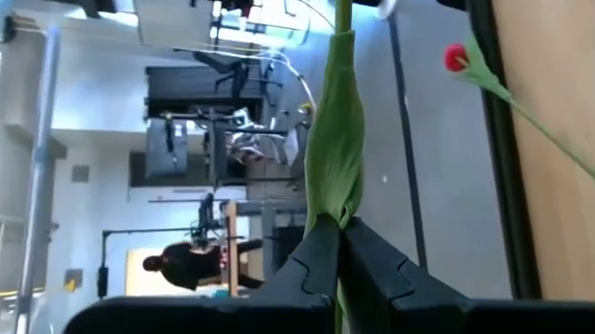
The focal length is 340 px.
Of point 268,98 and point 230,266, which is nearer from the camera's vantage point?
point 230,266

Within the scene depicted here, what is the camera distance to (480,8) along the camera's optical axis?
39.5 cm

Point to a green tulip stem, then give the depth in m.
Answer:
(337, 115), 0.098 m

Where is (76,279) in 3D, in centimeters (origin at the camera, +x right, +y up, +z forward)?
(-208.6, -106.5, 321.3)

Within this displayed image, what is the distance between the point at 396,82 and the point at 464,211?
921 mm

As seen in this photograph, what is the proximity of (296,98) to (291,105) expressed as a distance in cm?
15.1

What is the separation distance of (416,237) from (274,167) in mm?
2268

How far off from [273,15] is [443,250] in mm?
3313

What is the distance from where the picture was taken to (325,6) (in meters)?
3.104

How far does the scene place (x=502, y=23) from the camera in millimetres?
378

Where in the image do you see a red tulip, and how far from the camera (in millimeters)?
(455, 57), 438 millimeters

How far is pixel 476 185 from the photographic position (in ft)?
4.636

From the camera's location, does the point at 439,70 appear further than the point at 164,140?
No

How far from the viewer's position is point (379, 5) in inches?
88.10

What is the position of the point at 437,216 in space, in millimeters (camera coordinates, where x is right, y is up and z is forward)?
(700, -246, 1642)

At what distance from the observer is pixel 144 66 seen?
12.842 feet

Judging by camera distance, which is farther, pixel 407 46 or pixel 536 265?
pixel 407 46

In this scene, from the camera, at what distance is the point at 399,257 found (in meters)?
0.071

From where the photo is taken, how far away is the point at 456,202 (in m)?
1.523
